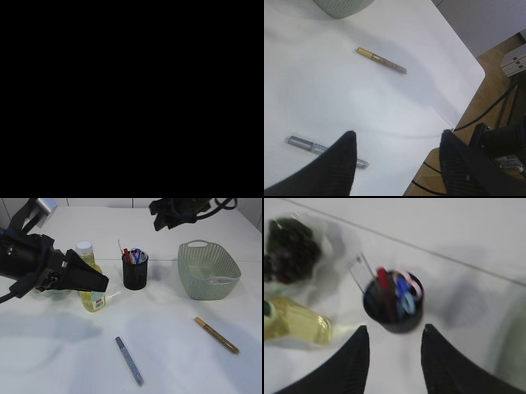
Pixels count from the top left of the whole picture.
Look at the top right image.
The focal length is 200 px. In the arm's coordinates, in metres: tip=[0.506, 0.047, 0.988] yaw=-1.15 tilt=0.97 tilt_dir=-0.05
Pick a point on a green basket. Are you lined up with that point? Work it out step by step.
Green basket: pixel (342, 6)
Going straight down, the gripper lands at: (309, 170)
Gap right in the picture ≈ -0.004 m
Gap up in the picture ≈ 0.293 m
Picture right, in the arm's axes = (cos(yaw), sin(yaw)) = (cos(-1.15), sin(-1.15)) = (0.408, -0.913)
Picture up, in the arm's axes = (-sin(yaw), cos(yaw)) = (0.913, 0.408)
Move = gap right * picture right + gap up * picture up = -0.004 * (0.408, -0.913) + 0.293 * (0.913, 0.408) = (0.266, 0.123) m
Goal = tip + move = (0.506, 0.047) + (0.266, 0.123) = (0.772, 0.170) m
Length of the move = sqrt(0.266^2 + 0.123^2) = 0.293 m
Lined up (within 0.02 m)? 0.293 >= 0.02, so no
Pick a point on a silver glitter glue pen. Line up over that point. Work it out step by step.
Silver glitter glue pen: pixel (309, 145)
Going straight down, the gripper lands at: (309, 170)
Gap right in the picture ≈ -0.008 m
Gap up in the picture ≈ 0.033 m
Picture right, in the arm's axes = (cos(yaw), sin(yaw)) = (cos(-1.15), sin(-1.15)) = (0.408, -0.913)
Picture up, in the arm's axes = (-sin(yaw), cos(yaw)) = (0.913, 0.408)
Move = gap right * picture right + gap up * picture up = -0.008 * (0.408, -0.913) + 0.033 * (0.913, 0.408) = (0.027, 0.021) m
Goal = tip + move = (0.506, 0.047) + (0.027, 0.021) = (0.533, 0.068) m
Length of the move = sqrt(0.027^2 + 0.021^2) = 0.034 m
Lined up before the move (within 0.02 m)? 0.034 >= 0.02, so no
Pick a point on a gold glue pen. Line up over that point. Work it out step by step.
Gold glue pen: pixel (381, 61)
Going straight down, the gripper lands at: (309, 170)
Gap right in the picture ≈ 0.106 m
Gap up in the picture ≈ 0.230 m
Picture right, in the arm's axes = (cos(yaw), sin(yaw)) = (cos(-1.15), sin(-1.15)) = (0.408, -0.913)
Picture up, in the arm's axes = (-sin(yaw), cos(yaw)) = (0.913, 0.408)
Move = gap right * picture right + gap up * picture up = 0.106 * (0.408, -0.913) + 0.230 * (0.913, 0.408) = (0.253, -0.003) m
Goal = tip + move = (0.506, 0.047) + (0.253, -0.003) = (0.759, 0.044) m
Length of the move = sqrt(0.253^2 + (-0.003)^2) = 0.253 m
Lined up before the move (within 0.02 m)? 0.253 >= 0.02, so no
